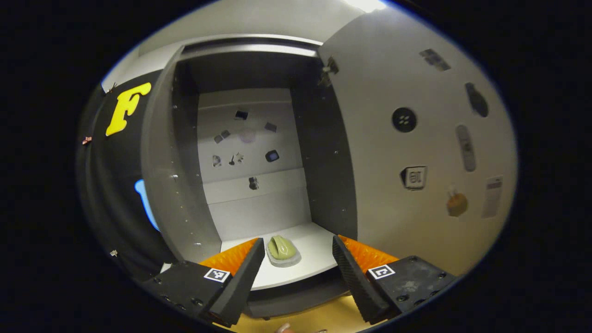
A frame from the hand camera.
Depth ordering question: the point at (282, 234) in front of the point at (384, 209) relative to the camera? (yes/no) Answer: no
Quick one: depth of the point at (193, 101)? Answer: roughly 350 millimeters
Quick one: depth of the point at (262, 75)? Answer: roughly 388 millimeters
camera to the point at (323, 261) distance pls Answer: roughly 271 millimeters
